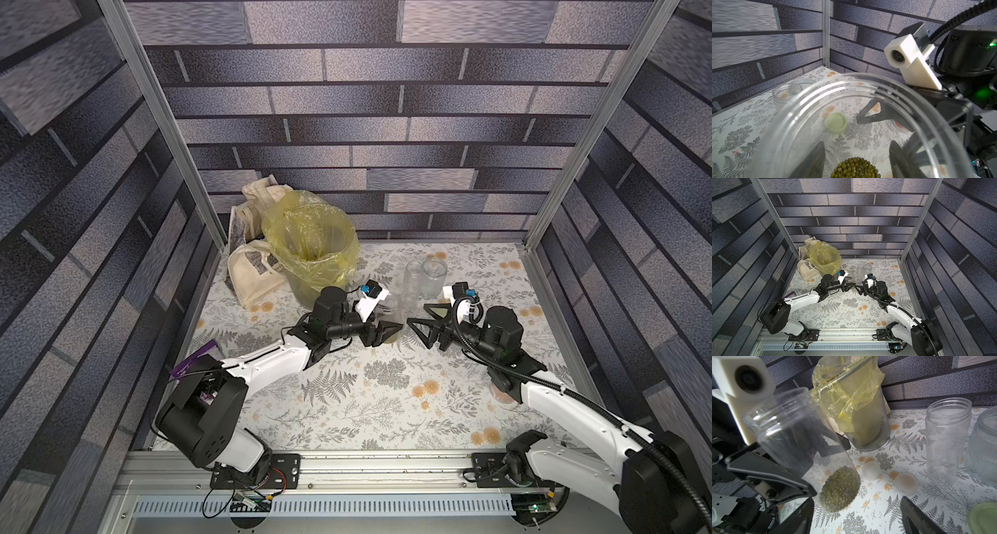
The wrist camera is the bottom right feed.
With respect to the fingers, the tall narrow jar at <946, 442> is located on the right.
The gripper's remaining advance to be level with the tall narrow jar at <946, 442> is 91 millimetres.
